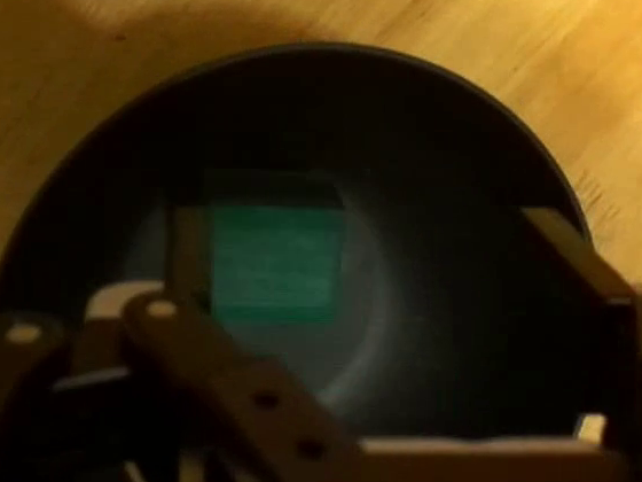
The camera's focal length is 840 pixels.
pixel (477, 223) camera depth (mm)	267
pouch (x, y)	no pouch in view
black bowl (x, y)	(398, 117)
